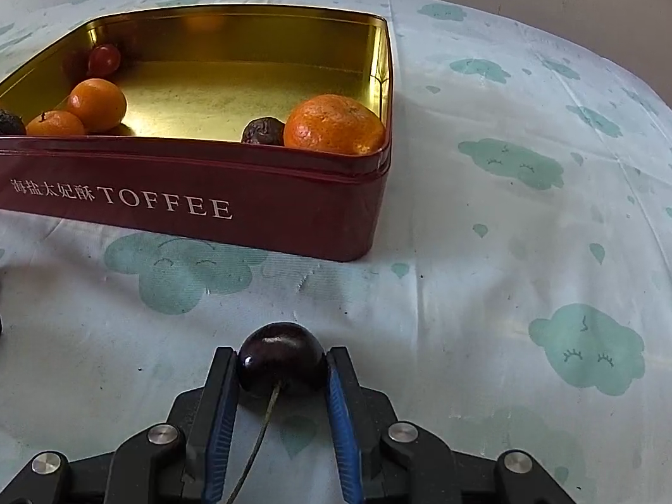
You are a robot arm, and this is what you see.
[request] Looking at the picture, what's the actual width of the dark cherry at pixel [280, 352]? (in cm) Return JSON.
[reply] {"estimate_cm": 2.6}
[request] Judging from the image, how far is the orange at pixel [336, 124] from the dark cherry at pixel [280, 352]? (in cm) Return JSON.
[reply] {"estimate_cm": 8.5}
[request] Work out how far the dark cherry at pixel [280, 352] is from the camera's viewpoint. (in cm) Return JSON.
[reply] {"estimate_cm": 11.1}
